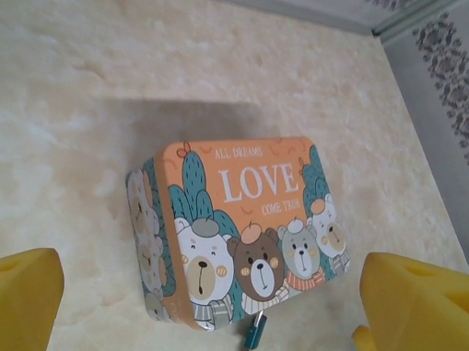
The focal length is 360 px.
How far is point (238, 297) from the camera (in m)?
0.250
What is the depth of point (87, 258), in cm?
27.3
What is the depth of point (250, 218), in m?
0.280
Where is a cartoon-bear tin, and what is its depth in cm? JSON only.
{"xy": [238, 233], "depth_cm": 26.9}
